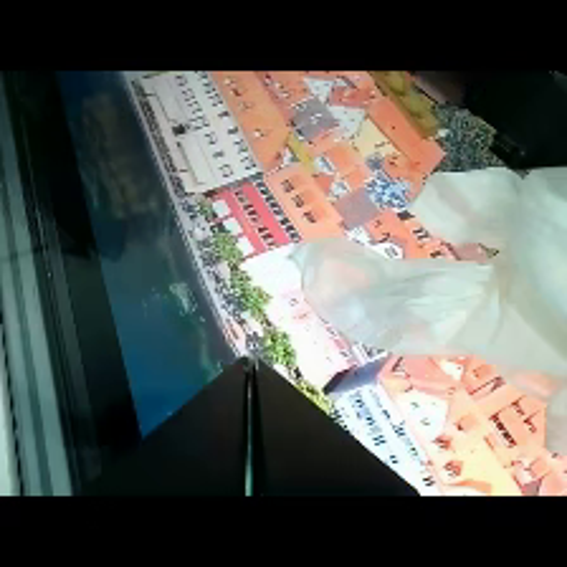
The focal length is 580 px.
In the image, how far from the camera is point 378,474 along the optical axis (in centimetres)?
14.5
